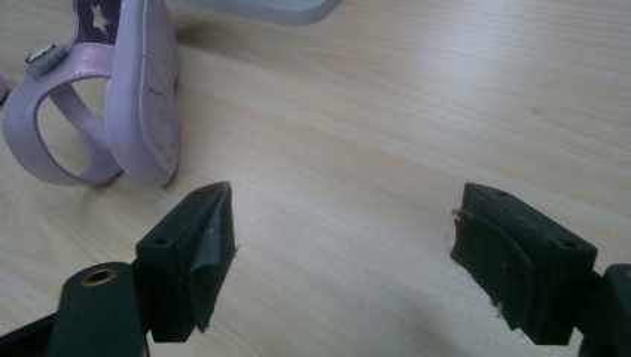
The estimated depth of pixel column 34, row 162 from the camera is 14 cm.
Checking pixel column 136, row 63 against pixel column 287, row 327, the farther from the camera turns out to be pixel column 136, row 63.
Pixel column 228, row 122 is at a depth of 20 cm.
In this image, the depth of pixel column 253, row 88 is roughly 22 cm.
Measured from the camera, pixel column 420, row 222 is 15 cm away.
